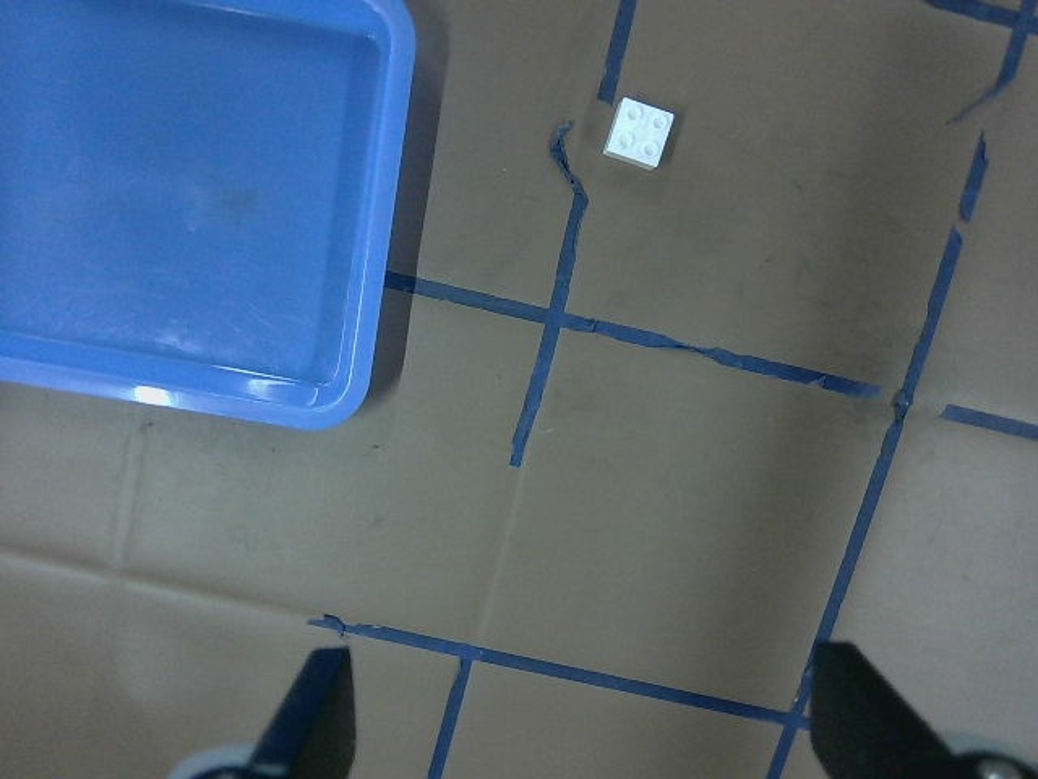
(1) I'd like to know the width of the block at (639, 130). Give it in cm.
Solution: Around 3.3 cm across.
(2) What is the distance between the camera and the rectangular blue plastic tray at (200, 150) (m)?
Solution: Roughly 0.460 m.
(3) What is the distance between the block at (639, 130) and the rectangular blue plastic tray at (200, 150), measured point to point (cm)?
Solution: That's roughly 26.6 cm.
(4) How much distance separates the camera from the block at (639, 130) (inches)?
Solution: Looks like 17.4 in.
